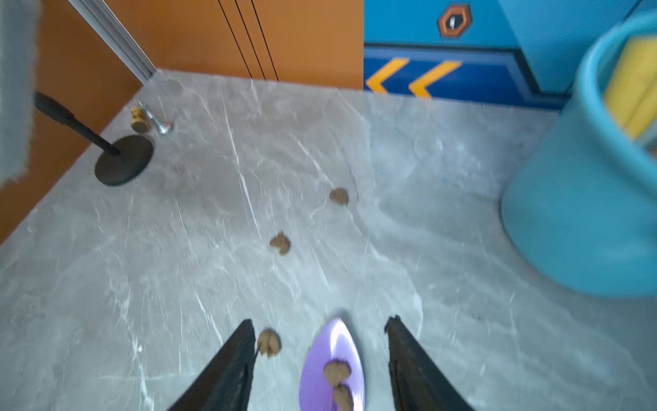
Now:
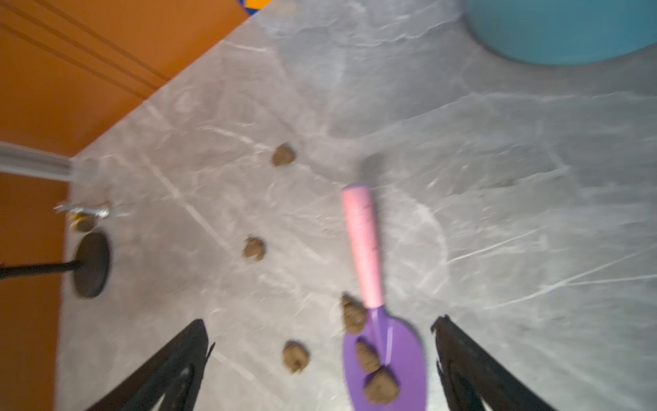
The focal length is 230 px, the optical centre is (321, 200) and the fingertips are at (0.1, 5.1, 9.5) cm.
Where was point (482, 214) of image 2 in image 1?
[454, 327]
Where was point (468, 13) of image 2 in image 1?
[502, 200]
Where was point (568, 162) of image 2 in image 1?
[518, 329]
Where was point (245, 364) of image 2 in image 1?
[220, 323]
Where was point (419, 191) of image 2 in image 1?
[421, 285]
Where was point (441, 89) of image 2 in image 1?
[465, 232]
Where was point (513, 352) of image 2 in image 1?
out of view
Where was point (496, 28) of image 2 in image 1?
[514, 223]
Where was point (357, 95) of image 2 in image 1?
[411, 196]
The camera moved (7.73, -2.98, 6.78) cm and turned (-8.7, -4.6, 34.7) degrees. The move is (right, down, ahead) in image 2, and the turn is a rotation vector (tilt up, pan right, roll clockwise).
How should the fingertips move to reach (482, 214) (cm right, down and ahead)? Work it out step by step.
Same point in image 1: (454, 327)
Lens distortion: small, but non-square pixels can throw off triangulation
Depth ≈ 19.0 cm
Right of the camera ≈ 13.3 cm
Down from the camera ≈ 1.0 cm
Offset = (right, down, depth) − fingertips = (13.3, 1.0, 19.0) − (0.1, 5.1, 9.5) = (13.2, -4.1, 9.5) cm
Would closing now pinch that exact spot? no
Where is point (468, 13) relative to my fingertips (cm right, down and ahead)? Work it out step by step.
Same point in image 1: (502, 200)
Lens distortion: small, but non-square pixels can throw off triangulation
Depth ≈ 20.6 cm
Right of the camera ≈ 13.2 cm
Down from the camera ≈ -15.7 cm
Offset = (right, down, depth) − fingertips = (13.2, -15.7, 20.6) − (0.1, 5.1, 9.5) = (13.1, -20.8, 11.1) cm
Would closing now pinch that exact spot? no
